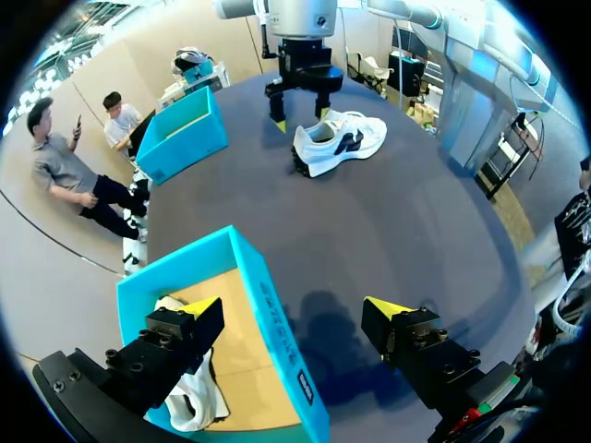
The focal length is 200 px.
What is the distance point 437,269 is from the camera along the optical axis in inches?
12.59

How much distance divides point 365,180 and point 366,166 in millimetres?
48

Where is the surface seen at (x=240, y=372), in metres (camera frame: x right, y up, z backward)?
(-0.102, -0.281, -0.288)

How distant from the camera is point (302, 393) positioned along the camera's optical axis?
187mm

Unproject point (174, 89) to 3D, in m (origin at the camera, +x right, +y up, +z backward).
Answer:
(-1.315, 1.510, -1.465)

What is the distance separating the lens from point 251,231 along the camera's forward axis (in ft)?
1.403

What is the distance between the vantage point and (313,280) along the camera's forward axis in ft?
1.180

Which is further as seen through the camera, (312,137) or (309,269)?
(312,137)

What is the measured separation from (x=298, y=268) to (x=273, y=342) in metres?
0.183

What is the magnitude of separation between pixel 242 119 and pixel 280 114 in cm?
43.7

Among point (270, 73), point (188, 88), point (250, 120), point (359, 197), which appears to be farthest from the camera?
point (188, 88)

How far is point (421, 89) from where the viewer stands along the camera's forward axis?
1.816m

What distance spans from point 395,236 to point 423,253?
0.073 metres

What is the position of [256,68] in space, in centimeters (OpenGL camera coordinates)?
(-47.2, 198.4, -183.7)

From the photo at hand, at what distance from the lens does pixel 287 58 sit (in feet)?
0.706

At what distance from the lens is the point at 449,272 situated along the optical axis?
1.017 feet

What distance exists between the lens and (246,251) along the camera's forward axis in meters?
0.288

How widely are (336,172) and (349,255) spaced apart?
0.214 meters

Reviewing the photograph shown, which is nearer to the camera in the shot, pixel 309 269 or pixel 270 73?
pixel 309 269

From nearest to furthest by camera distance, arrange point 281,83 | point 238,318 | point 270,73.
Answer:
point 281,83
point 238,318
point 270,73

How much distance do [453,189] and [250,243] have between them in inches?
21.42

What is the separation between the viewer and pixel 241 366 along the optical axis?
29.4 cm

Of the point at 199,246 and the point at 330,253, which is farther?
the point at 330,253
